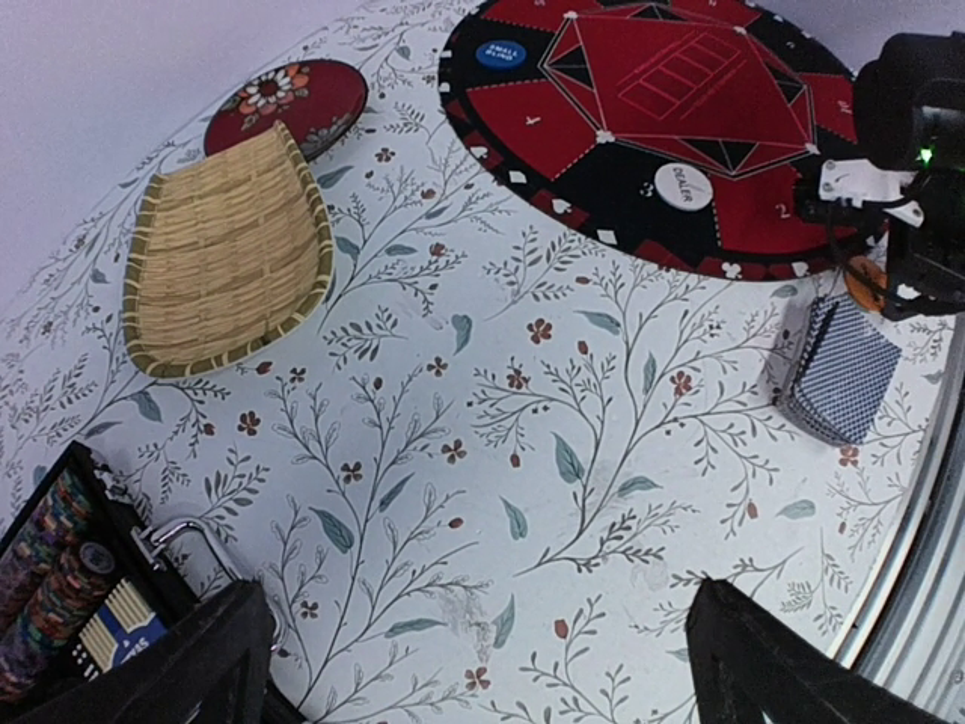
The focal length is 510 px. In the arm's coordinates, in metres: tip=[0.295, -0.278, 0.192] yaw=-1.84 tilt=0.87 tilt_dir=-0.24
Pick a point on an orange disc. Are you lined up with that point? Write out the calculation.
Orange disc: pixel (863, 294)
Spot straight below the gripper: (493, 588)
Gap right in the picture ≈ 0.283 m
Gap up in the picture ≈ 0.177 m
Picture right, in the arm's axes = (cos(yaw), sin(yaw)) = (cos(-1.84), sin(-1.84)) = (-0.266, -0.964)
Picture up, in the arm's axes = (-sin(yaw), cos(yaw)) = (0.964, -0.266)
Move = gap right × picture right + gap up × picture up = 0.283 × (-0.266, -0.964) + 0.177 × (0.964, -0.266) = (0.095, -0.320) m
New position = tip + move = (0.295, -0.278) + (0.095, -0.320) = (0.390, -0.598) m
Distance to move = √(0.095² + (-0.320)²) = 0.334 m
Lined up (within 0.02 m)? 0.334 ≥ 0.02, so no
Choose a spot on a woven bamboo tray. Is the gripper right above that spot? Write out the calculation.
Woven bamboo tray: pixel (229, 263)
Spot straight below the gripper: (493, 588)
Gap right in the picture ≈ -0.193 m
Gap up in the picture ≈ 0.217 m
Picture right, in the arm's axes = (cos(yaw), sin(yaw)) = (cos(-1.84), sin(-1.84)) = (-0.266, -0.964)
Picture up, in the arm's axes = (-sin(yaw), cos(yaw)) = (0.964, -0.266)
Move = gap right × picture right + gap up × picture up = -0.193 × (-0.266, -0.964) + 0.217 × (0.964, -0.266) = (0.261, 0.128) m
New position = tip + move = (0.295, -0.278) + (0.261, 0.128) = (0.556, -0.150) m
Distance to move = √(0.261² + 0.128²) = 0.291 m
Lined up (within 0.02 m)? 0.291 ≥ 0.02, so no
